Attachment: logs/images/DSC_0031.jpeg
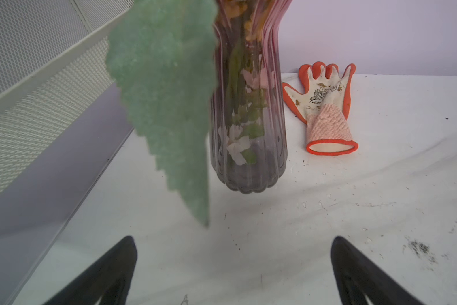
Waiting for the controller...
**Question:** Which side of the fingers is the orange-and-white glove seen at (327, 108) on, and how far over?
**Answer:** 5.8 inches right.

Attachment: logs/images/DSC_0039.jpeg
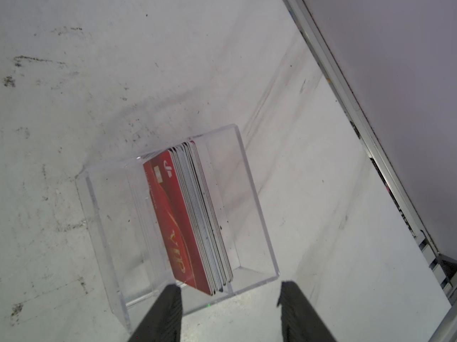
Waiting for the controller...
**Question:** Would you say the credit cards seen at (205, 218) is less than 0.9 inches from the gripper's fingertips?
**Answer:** Nope.

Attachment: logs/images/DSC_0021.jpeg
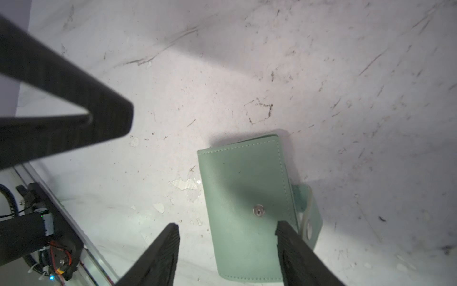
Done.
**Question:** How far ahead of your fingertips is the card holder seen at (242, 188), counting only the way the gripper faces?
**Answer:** Approximately 1.3 inches.

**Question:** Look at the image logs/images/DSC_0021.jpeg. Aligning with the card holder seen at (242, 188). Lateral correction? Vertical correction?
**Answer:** 0.5 inches right, then 0.0 inches up.

